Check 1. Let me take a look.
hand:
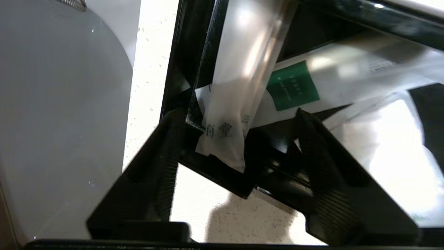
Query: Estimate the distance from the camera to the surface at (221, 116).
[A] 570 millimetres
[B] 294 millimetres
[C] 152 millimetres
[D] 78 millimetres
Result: [C]
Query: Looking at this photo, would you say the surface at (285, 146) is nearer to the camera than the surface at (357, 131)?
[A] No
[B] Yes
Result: [A]
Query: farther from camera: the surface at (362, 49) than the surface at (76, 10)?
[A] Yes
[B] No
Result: [B]
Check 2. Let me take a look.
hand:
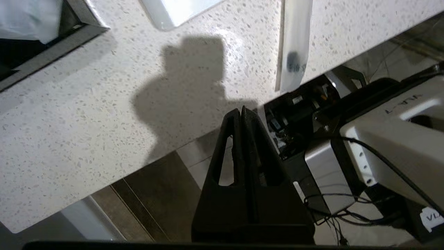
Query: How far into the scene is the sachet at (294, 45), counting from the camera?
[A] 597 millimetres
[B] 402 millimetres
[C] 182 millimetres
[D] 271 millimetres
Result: [D]
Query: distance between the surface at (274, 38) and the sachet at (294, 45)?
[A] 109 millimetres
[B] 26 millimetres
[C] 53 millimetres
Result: [B]
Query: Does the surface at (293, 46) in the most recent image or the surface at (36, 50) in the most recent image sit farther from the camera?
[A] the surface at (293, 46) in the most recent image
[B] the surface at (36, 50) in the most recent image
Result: [A]
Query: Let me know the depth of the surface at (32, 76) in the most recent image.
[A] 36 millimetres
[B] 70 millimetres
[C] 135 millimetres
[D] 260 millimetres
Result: [D]
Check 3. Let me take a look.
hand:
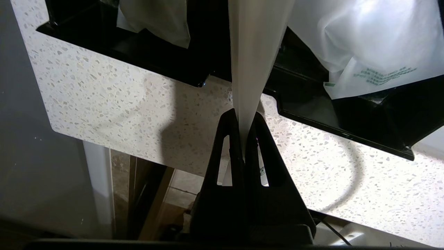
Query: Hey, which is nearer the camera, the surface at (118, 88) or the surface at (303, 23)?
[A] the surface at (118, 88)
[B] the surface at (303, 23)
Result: [B]
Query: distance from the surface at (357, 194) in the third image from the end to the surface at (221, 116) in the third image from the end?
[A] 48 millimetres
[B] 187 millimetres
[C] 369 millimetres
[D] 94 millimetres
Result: [D]
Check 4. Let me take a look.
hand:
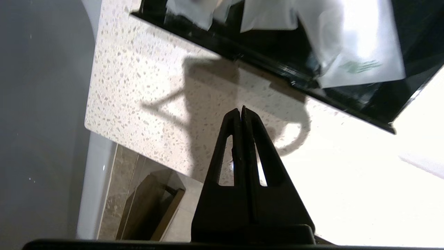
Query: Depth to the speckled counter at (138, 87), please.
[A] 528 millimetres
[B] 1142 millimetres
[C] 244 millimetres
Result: [C]
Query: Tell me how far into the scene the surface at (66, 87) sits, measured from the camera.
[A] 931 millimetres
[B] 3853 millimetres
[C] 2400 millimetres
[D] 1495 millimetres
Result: [A]
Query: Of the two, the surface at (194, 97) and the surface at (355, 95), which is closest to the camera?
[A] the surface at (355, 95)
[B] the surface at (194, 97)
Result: [A]
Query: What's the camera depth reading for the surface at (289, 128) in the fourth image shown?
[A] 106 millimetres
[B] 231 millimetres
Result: [B]
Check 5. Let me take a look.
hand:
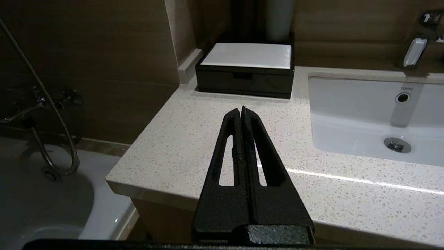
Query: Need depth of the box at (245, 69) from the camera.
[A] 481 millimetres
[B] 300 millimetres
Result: [A]
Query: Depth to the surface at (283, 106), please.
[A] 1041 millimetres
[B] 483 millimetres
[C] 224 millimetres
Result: [B]
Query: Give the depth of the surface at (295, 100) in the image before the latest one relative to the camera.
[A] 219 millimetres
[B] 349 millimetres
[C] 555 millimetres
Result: [A]
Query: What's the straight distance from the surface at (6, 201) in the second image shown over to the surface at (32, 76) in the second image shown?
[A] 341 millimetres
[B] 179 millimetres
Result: [B]
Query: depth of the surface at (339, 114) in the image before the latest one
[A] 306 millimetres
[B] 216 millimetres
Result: [B]
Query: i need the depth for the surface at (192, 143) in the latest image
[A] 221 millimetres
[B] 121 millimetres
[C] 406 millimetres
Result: [C]
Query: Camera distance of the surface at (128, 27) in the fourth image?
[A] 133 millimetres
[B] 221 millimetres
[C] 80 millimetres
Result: [B]
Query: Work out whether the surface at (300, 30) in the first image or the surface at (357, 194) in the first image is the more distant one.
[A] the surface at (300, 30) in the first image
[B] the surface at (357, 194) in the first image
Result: [A]
